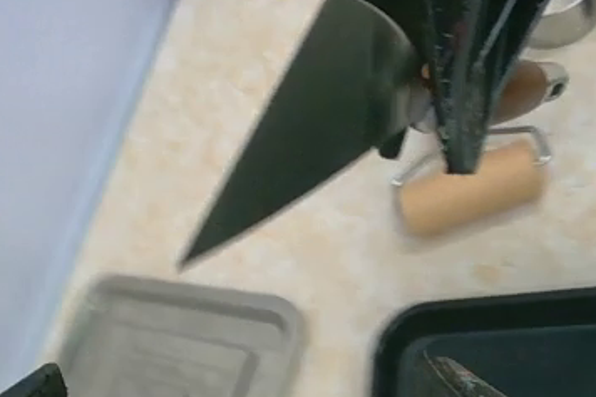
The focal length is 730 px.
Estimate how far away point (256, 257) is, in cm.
61.9
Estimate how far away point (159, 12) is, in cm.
88.0
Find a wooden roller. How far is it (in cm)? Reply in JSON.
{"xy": [446, 200], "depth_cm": 50.5}
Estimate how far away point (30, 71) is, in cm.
73.2
